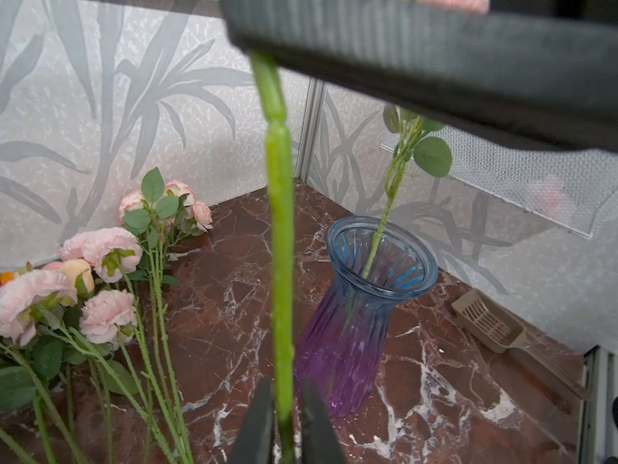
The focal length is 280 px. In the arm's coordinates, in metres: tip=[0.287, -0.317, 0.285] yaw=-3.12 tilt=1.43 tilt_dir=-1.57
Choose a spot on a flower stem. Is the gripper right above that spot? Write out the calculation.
Flower stem: pixel (270, 105)
Spot straight below the gripper: (284, 396)
Gap right in the picture ≈ -0.015 m
Gap up in the picture ≈ 0.005 m
Picture right, in the arm's axes = (cos(yaw), sin(yaw)) = (cos(-3.12), sin(-3.12)) = (-1.000, -0.022)
Picture up, in the arm's axes = (-sin(yaw), cos(yaw)) = (0.022, -1.000)
Move = gap right * picture right + gap up * picture up = -0.015 * (-1.000, -0.022) + 0.005 * (0.022, -1.000) = (0.015, -0.005) m
Goal = tip + move = (0.287, -0.317) + (0.015, -0.005) = (0.302, -0.322) m
Distance to move = sqrt(0.015^2 + (-0.005)^2) = 0.016 m
Lined up (within 0.02 m)? 0.016 < 0.02, so yes
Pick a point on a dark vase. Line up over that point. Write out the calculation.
Dark vase: pixel (407, 271)
Spot straight below the gripper: (284, 396)
Gap right in the picture ≈ 0.132 m
Gap up in the picture ≈ 0.155 m
Picture right, in the arm's axes = (cos(yaw), sin(yaw)) = (cos(-3.12), sin(-3.12)) = (-1.000, -0.022)
Picture up, in the arm's axes = (-sin(yaw), cos(yaw)) = (0.022, -1.000)
Move = gap right * picture right + gap up * picture up = 0.132 * (-1.000, -0.022) + 0.155 * (0.022, -1.000) = (-0.129, -0.158) m
Goal = tip + move = (0.287, -0.317) + (-0.129, -0.158) = (0.158, -0.475) m
Distance to move = sqrt((-0.129)^2 + (-0.158)^2) = 0.204 m
Lined up before the move (within 0.02 m)? 0.204 >= 0.02, so no
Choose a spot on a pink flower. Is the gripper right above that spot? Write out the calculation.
Pink flower: pixel (108, 311)
Spot straight below the gripper: (284, 396)
Gap right in the picture ≈ -0.185 m
Gap up in the picture ≈ 0.189 m
Picture right, in the arm's axes = (cos(yaw), sin(yaw)) = (cos(-3.12), sin(-3.12)) = (-1.000, -0.022)
Picture up, in the arm's axes = (-sin(yaw), cos(yaw)) = (0.022, -1.000)
Move = gap right * picture right + gap up * picture up = -0.185 * (-1.000, -0.022) + 0.189 * (0.022, -1.000) = (0.189, -0.185) m
Goal = tip + move = (0.287, -0.317) + (0.189, -0.185) = (0.476, -0.502) m
Distance to move = sqrt(0.189^2 + (-0.185)^2) = 0.264 m
Lined up (within 0.02 m)? 0.264 >= 0.02, so no
